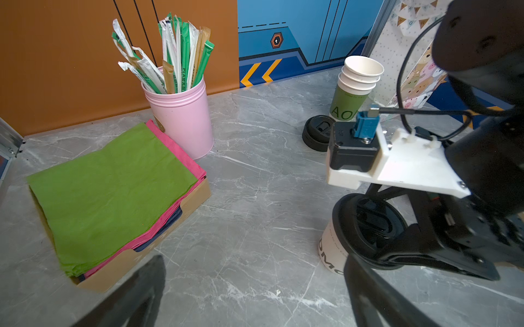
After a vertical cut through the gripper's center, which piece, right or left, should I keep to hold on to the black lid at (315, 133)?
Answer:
Right
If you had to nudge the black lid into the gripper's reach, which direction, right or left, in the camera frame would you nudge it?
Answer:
Left
